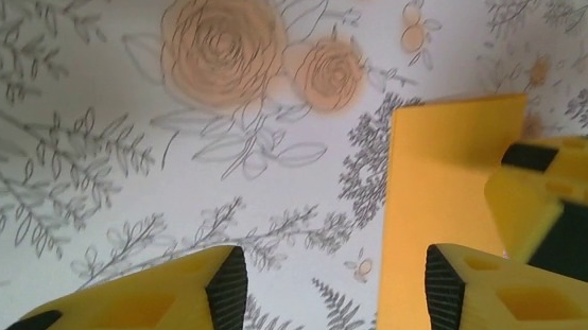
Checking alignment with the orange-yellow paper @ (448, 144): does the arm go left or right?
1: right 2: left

1: right

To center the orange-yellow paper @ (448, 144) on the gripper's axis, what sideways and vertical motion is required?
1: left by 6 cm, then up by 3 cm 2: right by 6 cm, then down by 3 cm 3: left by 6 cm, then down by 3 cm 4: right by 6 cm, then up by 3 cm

2: right by 6 cm, then down by 3 cm

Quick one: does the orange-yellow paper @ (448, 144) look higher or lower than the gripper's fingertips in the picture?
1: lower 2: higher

2: higher

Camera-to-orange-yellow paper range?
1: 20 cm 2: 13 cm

1: 20 cm

